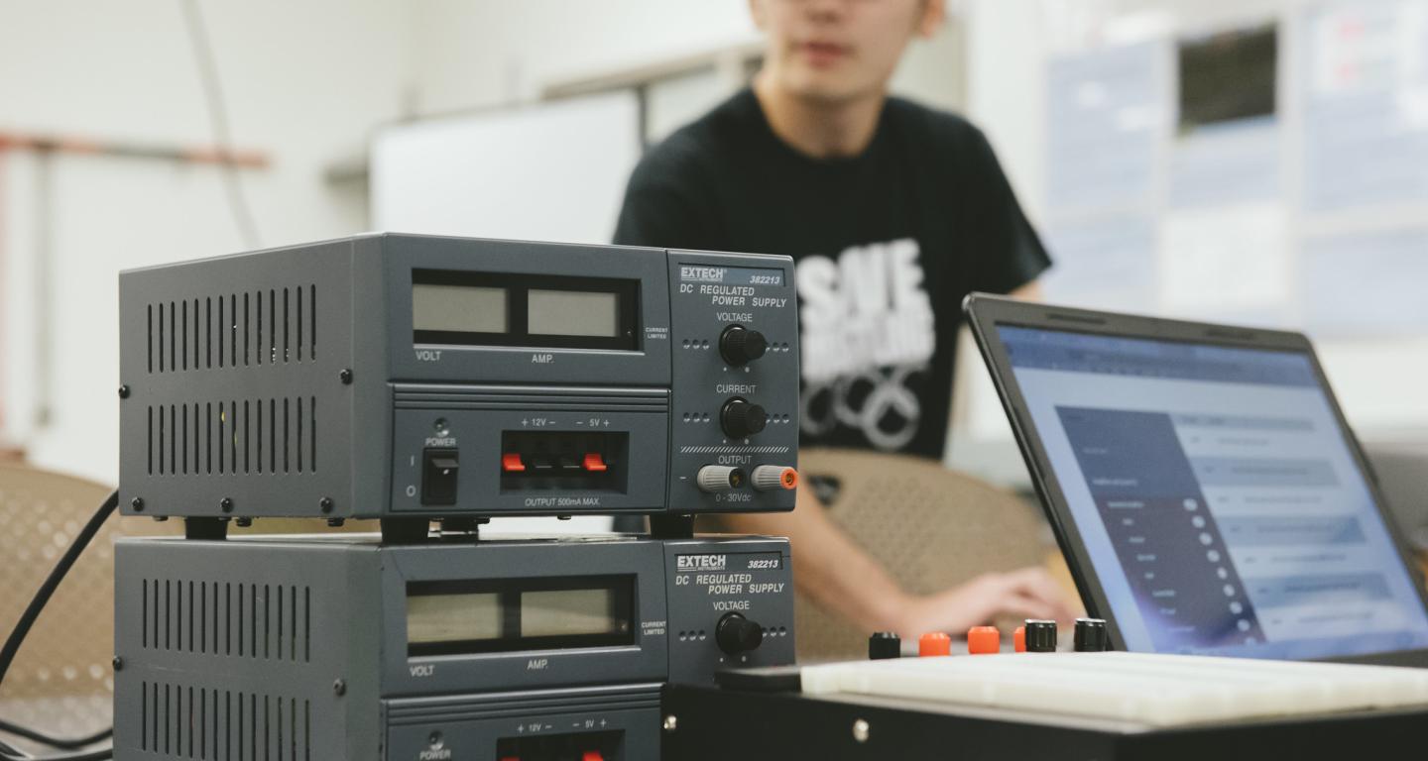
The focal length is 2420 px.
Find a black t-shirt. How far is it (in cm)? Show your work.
Pixel: (851, 253)
Edges: (675, 133), (954, 326)
Span in pixels = sqrt((954 - 675)^2 + (326 - 133)^2) = 339 px
True span ≈ 45.1 cm
Depth = focal length * true span / span in pixels = 2420 * 45.1 / 339 = 322.0 cm
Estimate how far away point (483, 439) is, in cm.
186.2
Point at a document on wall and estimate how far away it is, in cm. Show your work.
Pixel: (1106, 126)
Edges: (1086, 209), (1123, 48)
Span in pixels = sqrt((1123 - 1086)^2 + (209 - 48)^2) = 165 px
True span ≈ 31.4 cm
Depth = focal length * true span / span in pixels = 2420 * 31.4 / 165 = 460.5 cm
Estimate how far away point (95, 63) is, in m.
6.155
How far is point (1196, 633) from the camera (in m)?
2.096
